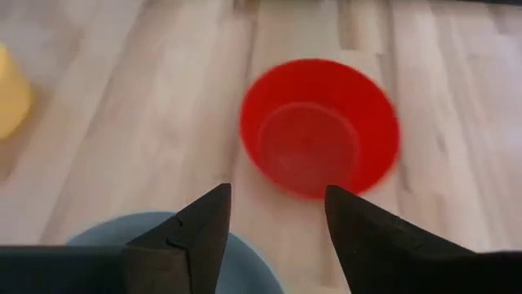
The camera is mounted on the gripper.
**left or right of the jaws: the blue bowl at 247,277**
left

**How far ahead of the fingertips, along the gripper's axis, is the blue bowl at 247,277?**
approximately 1.6 cm

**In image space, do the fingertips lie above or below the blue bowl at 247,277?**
above

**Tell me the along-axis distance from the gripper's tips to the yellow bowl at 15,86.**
approximately 12.8 cm

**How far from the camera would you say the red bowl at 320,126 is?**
approximately 24.1 cm

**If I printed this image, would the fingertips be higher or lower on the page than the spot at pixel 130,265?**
higher

